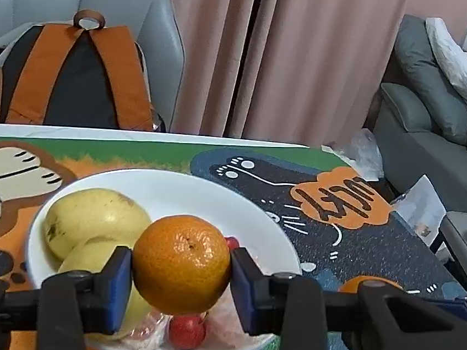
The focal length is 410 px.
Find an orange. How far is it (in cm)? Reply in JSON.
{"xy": [182, 255], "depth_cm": 12.9}
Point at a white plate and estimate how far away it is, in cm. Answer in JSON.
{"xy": [164, 193], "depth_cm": 37.7}
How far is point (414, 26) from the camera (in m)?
1.876
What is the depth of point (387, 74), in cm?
201.1
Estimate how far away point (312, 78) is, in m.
1.823
